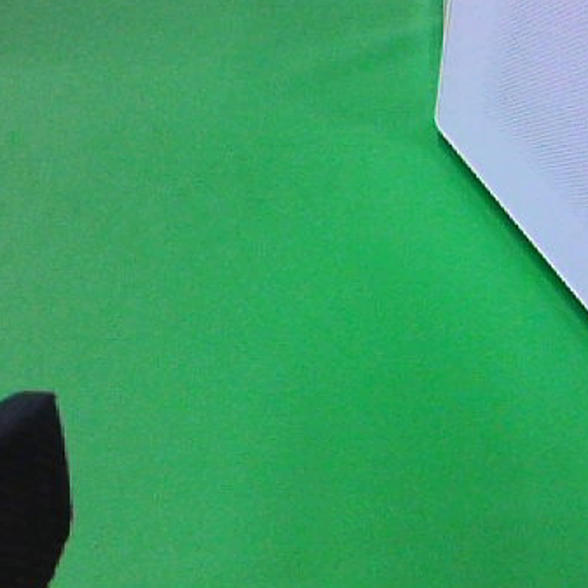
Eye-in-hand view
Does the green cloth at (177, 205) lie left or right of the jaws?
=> Left, judging by the image.
